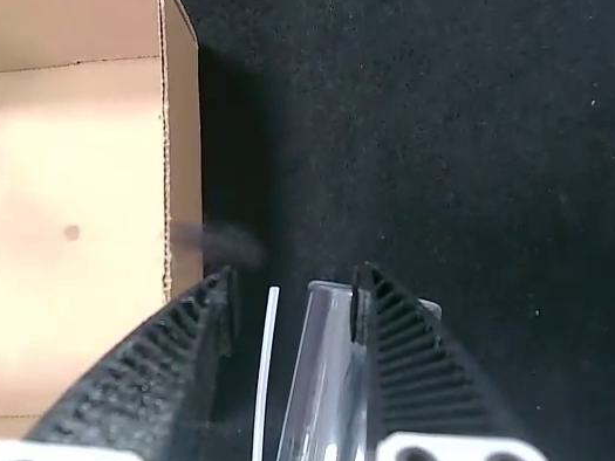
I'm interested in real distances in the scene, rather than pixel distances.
| Euclidean distance the spot at (295,117) to the spot at (588,5) | 11.1 centimeters |
| the spot at (588,5) camera range | 19.4 centimeters |
| estimated 3D distance, the spot at (239,73) to the spot at (24,5) | 7.6 centimeters |
| the spot at (250,336) z distance from camera | 19.1 centimeters |
| Distance (the spot at (86,256), the spot at (250,336)) | 7.0 centimeters |
| the spot at (24,5) camera range | 16.6 centimeters |
